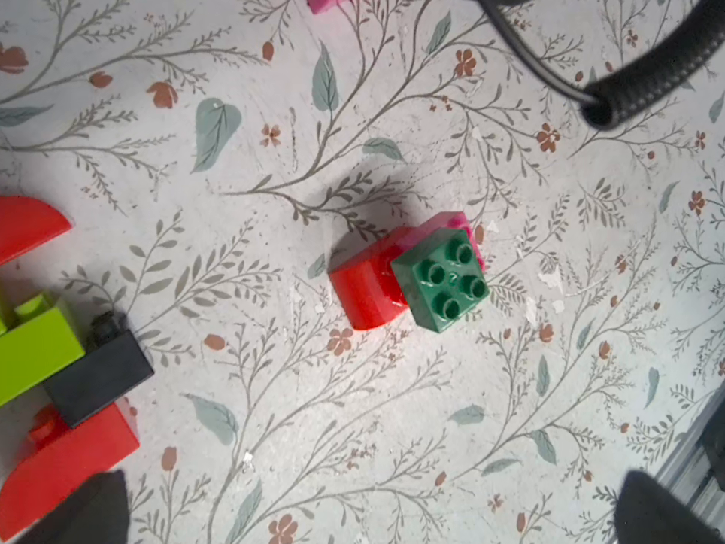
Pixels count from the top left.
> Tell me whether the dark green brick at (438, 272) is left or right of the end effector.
right
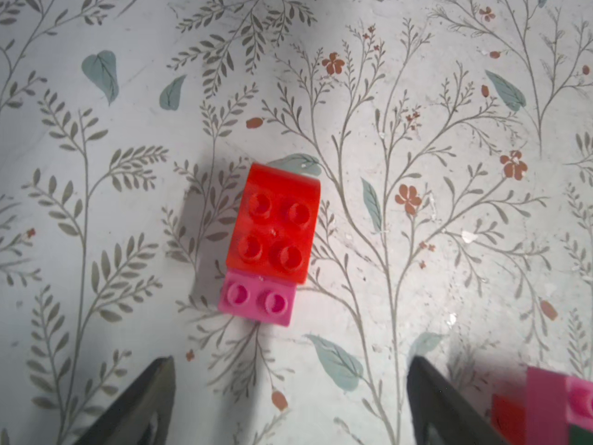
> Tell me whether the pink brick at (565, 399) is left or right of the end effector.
right
